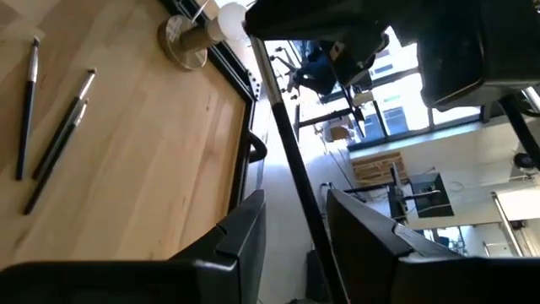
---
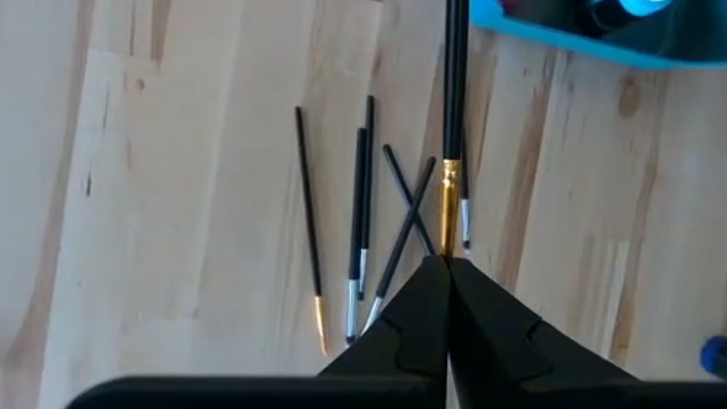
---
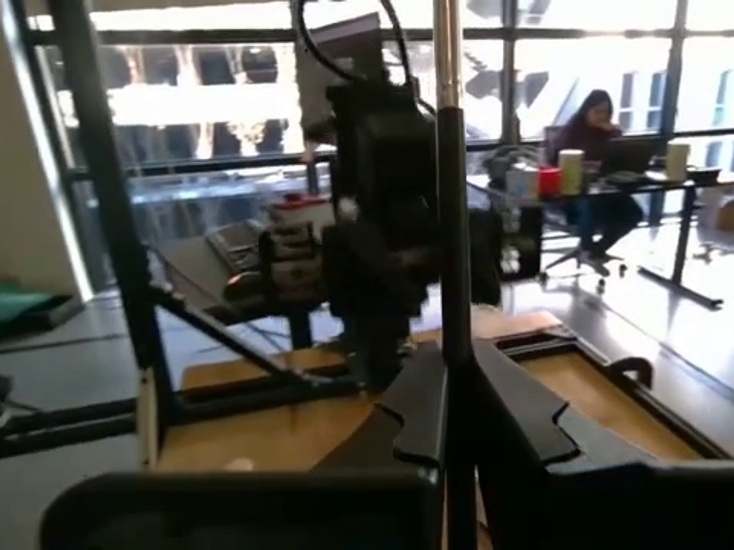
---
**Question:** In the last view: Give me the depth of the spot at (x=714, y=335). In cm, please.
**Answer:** roughly 254 cm

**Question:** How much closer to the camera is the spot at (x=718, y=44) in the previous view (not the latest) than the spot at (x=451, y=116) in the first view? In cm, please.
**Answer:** 435 cm

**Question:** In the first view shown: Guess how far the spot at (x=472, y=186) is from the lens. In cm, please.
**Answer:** roughly 470 cm

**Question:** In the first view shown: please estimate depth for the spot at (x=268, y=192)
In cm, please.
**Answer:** roughly 244 cm

